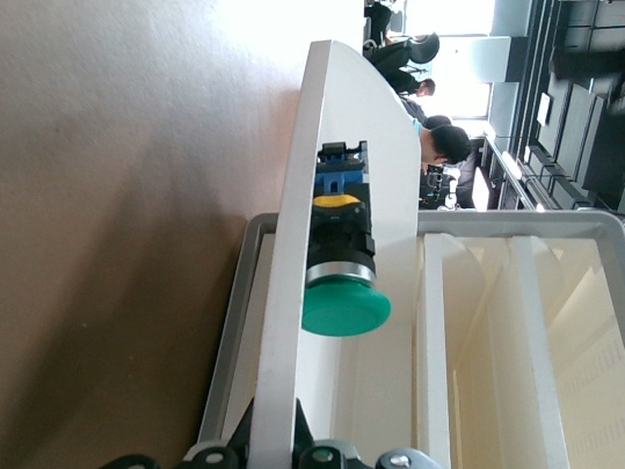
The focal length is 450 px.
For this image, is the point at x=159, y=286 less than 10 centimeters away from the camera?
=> No
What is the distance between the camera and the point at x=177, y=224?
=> 25.8 centimeters
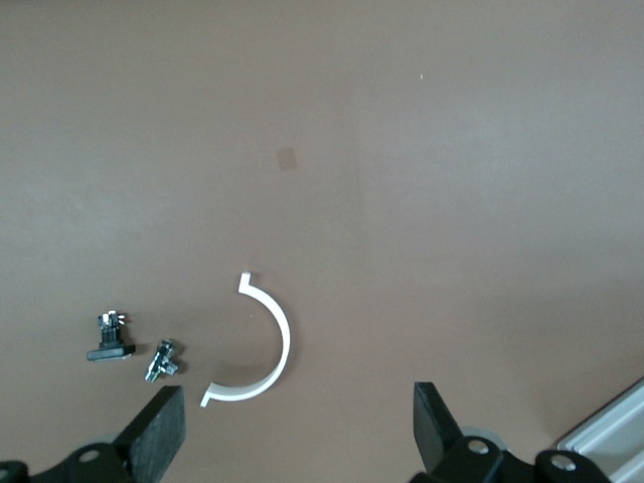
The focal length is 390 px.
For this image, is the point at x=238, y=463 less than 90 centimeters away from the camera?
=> Yes
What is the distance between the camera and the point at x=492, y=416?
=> 55.6 centimeters
